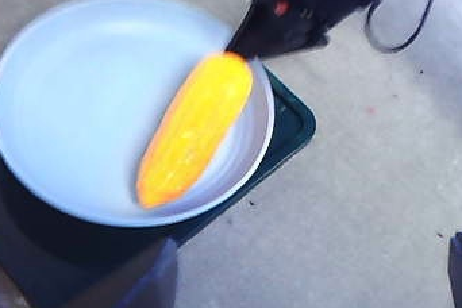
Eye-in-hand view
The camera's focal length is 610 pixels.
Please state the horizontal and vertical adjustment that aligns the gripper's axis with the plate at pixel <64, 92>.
Left by 20.2 cm and down by 9.1 cm
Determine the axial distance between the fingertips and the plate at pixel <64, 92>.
About 36.0 cm
